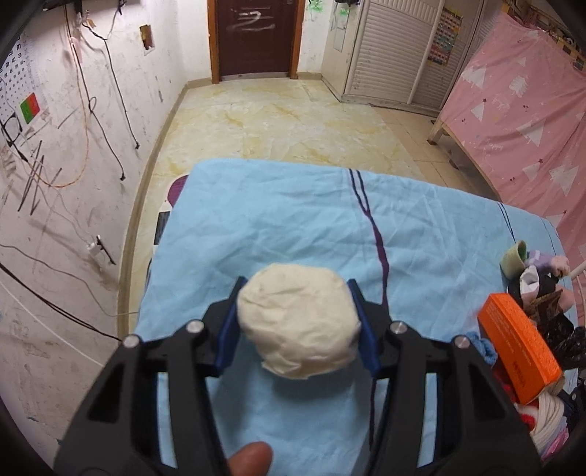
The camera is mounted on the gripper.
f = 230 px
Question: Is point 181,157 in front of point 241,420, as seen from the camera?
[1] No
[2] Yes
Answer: 1

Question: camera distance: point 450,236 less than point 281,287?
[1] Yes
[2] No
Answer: 2

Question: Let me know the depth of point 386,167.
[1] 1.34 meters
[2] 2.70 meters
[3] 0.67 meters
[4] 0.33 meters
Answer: 1

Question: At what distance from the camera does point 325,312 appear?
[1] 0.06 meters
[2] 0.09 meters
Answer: 2

